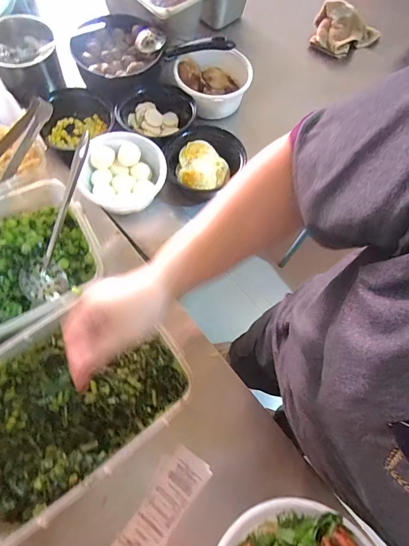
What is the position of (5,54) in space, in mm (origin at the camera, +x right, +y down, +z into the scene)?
(-437, -479, 747)

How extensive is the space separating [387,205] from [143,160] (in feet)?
1.871

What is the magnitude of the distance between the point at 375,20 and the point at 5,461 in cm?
142.6

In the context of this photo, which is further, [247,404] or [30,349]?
[247,404]

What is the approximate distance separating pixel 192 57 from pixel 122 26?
0.194m

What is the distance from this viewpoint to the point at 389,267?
0.225m

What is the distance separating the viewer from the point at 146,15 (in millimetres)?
781

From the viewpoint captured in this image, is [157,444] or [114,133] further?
[114,133]

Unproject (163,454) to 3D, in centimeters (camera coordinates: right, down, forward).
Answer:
(-5.9, 26.1, 49.0)

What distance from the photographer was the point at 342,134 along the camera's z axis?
26.7 centimetres

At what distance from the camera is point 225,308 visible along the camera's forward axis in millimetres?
1316

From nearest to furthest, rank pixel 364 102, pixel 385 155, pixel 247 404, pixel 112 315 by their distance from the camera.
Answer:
pixel 385 155 → pixel 364 102 → pixel 112 315 → pixel 247 404

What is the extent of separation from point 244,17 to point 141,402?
3.187ft

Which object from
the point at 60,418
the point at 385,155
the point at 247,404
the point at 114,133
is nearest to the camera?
the point at 385,155

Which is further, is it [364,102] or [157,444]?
[157,444]

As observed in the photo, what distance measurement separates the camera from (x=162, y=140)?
0.683 m

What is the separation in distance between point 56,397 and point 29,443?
0.060m

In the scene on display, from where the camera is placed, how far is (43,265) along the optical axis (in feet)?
1.781

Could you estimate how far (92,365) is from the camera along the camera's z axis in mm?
313

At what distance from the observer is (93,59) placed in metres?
0.750

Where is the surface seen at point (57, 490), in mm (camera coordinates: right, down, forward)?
(-178, 263, 413)

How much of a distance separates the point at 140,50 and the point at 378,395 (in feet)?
2.711

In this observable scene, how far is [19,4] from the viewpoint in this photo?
145.1 cm
